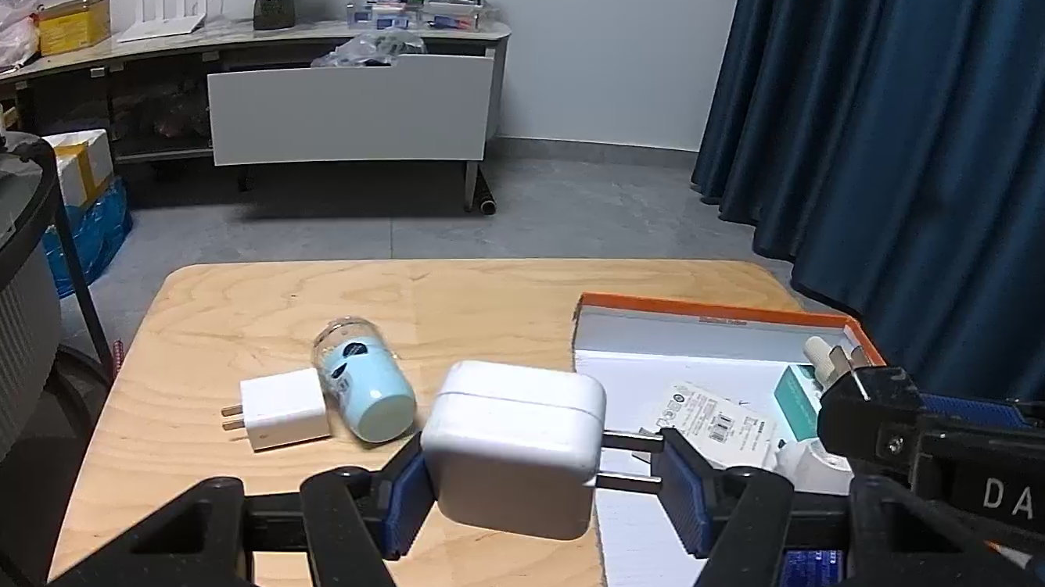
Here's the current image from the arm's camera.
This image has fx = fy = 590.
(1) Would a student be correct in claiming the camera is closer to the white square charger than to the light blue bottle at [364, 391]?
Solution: yes
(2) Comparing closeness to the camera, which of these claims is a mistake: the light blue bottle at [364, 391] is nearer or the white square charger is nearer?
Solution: the light blue bottle is nearer
